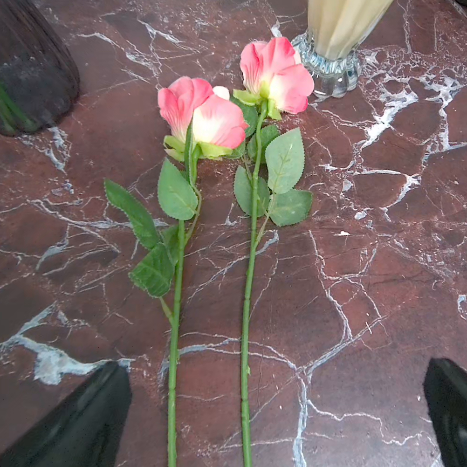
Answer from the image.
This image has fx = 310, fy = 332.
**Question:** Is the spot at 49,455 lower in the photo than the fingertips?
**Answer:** Yes.

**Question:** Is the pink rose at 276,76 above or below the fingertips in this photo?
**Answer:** Above.

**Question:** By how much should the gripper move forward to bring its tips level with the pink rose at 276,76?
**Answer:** Around 26.0cm.

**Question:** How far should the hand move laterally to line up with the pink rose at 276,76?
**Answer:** 0.1cm to the left.

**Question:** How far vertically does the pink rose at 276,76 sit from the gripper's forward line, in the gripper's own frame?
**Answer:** 4.6cm up.

